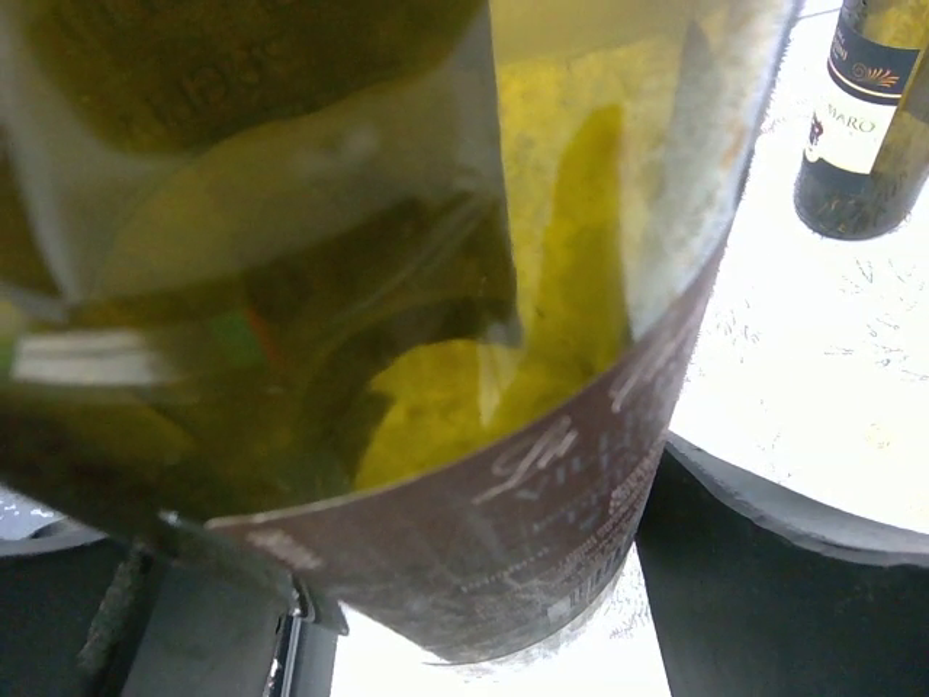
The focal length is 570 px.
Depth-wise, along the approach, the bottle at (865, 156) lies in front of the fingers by 8 inches.
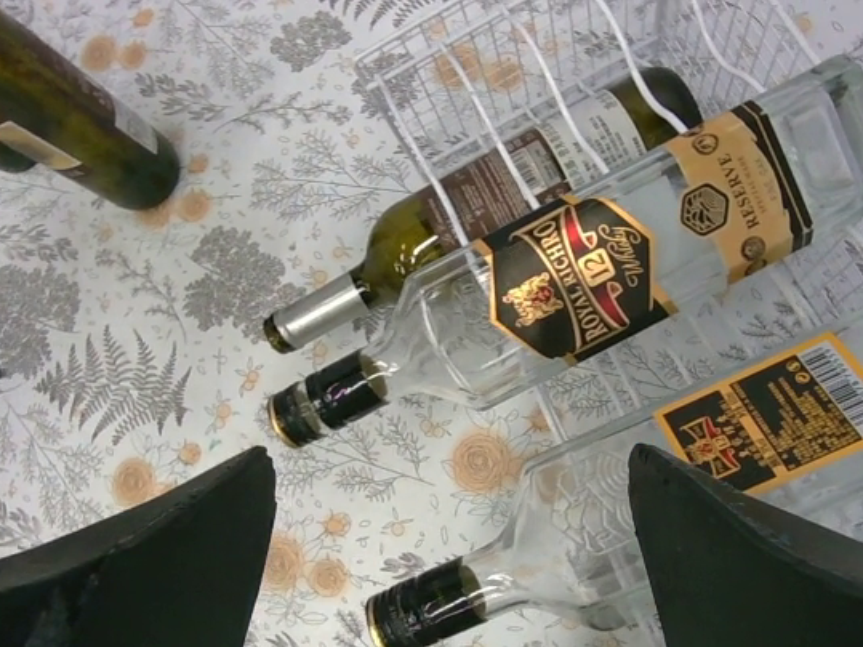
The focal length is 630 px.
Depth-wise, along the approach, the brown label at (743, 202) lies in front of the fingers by 5 inches.
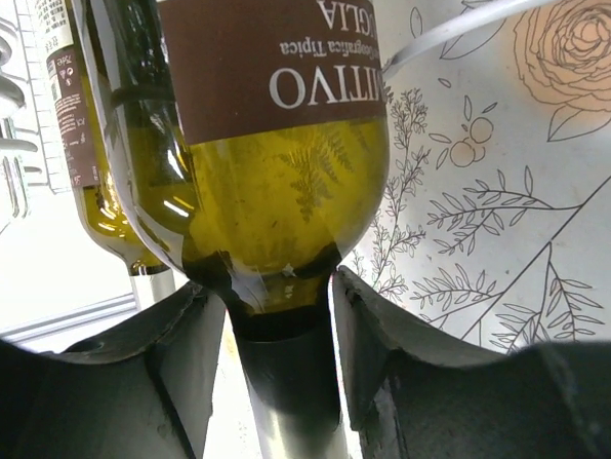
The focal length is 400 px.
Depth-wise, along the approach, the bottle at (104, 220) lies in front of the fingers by 3 inches.
